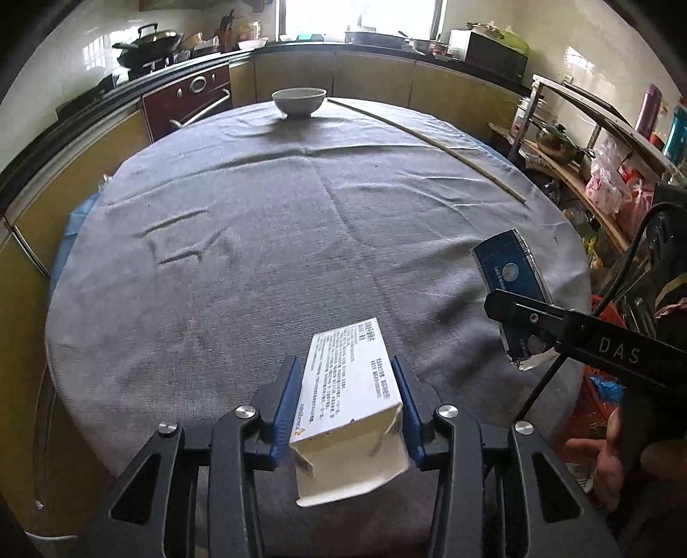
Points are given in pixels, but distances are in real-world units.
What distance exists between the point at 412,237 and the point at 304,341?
0.16m

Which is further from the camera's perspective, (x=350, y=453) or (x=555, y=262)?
(x=555, y=262)

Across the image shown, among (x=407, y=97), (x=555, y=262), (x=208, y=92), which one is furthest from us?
(x=407, y=97)

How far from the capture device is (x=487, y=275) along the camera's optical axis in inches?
6.24

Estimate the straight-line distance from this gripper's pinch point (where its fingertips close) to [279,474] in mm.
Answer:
88

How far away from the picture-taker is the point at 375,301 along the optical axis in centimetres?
21.6

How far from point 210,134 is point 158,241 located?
33.8cm

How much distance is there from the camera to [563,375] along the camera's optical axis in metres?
0.18

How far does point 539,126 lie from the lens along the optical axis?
61.7cm

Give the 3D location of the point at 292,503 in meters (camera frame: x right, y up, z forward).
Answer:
(-0.031, -0.130, 0.125)

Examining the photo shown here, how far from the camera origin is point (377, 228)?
268 millimetres

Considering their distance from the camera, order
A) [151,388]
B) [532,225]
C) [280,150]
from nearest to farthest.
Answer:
[151,388] < [532,225] < [280,150]

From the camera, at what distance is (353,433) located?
8.4 cm

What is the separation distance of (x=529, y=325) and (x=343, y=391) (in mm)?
106

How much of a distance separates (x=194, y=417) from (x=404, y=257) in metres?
0.23

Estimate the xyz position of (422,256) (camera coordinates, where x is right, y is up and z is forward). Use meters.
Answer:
(0.078, 0.039, 0.250)

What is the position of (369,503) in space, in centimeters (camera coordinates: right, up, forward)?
(1.7, -13.2, 12.9)

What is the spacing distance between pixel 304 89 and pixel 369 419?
651 millimetres

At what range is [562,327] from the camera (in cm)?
8.6

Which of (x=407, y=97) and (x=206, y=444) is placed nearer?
(x=206, y=444)

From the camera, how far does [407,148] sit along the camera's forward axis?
15.83 inches

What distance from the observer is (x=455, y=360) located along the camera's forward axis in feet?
0.62

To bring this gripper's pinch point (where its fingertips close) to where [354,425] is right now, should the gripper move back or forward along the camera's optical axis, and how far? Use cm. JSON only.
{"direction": "back", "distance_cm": 4.8}

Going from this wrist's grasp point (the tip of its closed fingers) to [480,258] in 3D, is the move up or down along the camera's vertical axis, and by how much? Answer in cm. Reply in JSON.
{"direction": "up", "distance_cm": 6.0}

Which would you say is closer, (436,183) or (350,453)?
(350,453)

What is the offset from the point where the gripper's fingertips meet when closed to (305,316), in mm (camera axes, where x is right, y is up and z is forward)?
(-28, 18, 74)

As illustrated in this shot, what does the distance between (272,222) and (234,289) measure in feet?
0.29
